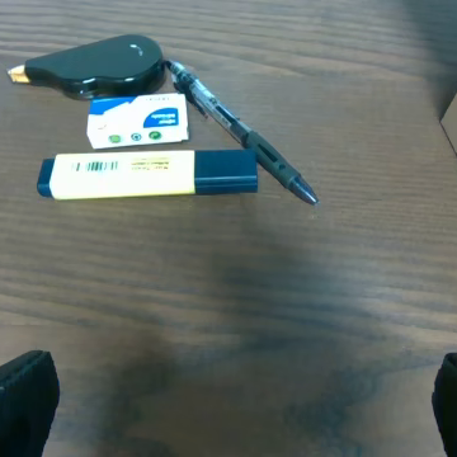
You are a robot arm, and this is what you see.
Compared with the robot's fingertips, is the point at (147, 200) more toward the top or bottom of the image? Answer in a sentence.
The point at (147, 200) is closer to the top edge than the robot's fingertips.
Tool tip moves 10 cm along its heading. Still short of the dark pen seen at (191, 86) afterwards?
yes
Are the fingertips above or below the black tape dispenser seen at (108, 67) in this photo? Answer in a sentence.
The fingertips appear below the black tape dispenser seen at (108, 67) in the photo.
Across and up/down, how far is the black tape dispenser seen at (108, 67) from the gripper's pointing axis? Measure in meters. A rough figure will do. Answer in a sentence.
Move the gripper 0.08 m to the left and 0.05 m up.
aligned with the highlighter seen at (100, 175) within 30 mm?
no
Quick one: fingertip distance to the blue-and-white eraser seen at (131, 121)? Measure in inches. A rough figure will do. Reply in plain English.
Straight-line range from the fingertips to the blue-and-white eraser seen at (131, 121): 7 in.
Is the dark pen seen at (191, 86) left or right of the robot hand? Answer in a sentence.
From the hand's current position, the dark pen seen at (191, 86) is to the left.
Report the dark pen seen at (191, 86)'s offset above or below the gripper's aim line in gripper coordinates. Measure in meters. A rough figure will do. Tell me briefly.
Go 0.04 m up.
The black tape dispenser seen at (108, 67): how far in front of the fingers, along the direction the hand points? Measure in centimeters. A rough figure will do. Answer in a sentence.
The fingertips would draw level with the black tape dispenser seen at (108, 67) after a forward move of 20 cm.
